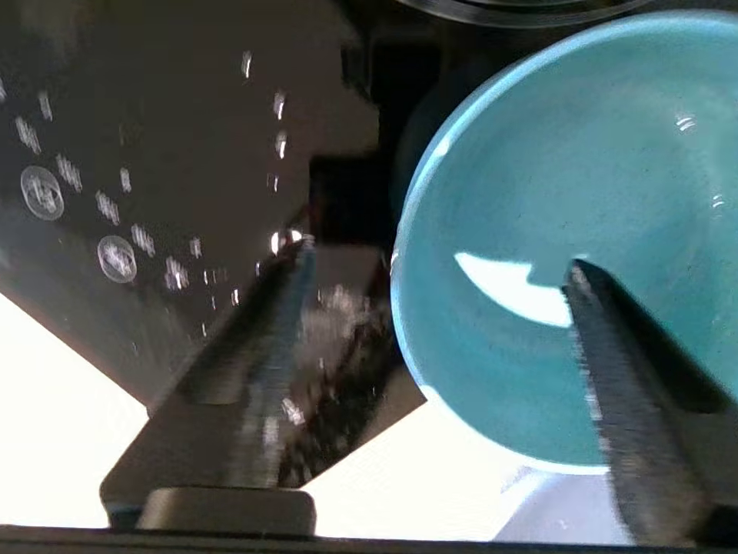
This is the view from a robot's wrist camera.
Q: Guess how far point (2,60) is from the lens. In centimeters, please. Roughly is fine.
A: 15 cm from the camera.
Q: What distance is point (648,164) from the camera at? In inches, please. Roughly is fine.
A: Its depth is about 6 in.
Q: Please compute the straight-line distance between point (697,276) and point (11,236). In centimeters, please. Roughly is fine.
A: I'd say 23 cm.
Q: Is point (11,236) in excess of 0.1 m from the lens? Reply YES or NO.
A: YES.
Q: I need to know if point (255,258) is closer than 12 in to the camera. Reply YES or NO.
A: YES.
